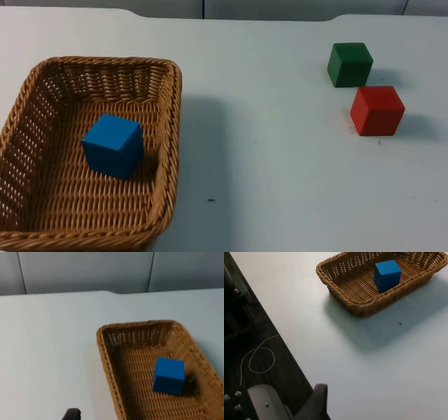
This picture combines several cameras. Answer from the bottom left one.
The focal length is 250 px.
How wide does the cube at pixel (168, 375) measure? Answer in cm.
5.3cm.
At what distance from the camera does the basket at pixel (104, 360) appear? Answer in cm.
48.9cm.
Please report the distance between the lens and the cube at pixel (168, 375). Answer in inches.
18.1in.
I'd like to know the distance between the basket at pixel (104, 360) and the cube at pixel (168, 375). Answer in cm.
12.0cm.
